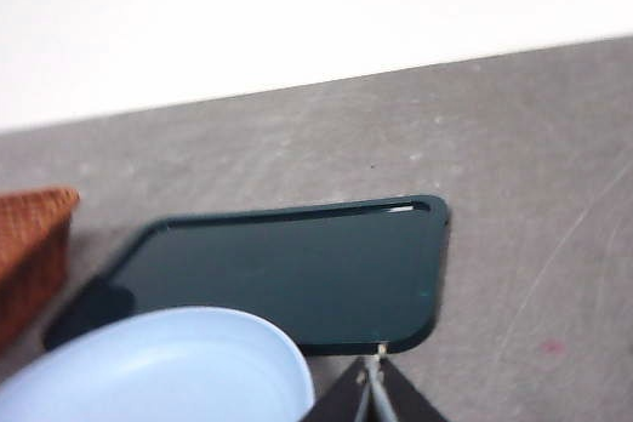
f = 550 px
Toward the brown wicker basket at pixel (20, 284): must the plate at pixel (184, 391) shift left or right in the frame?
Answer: Left.
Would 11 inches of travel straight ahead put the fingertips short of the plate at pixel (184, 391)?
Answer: Nope.
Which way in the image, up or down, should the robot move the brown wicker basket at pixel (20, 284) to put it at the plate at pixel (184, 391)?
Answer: Down.
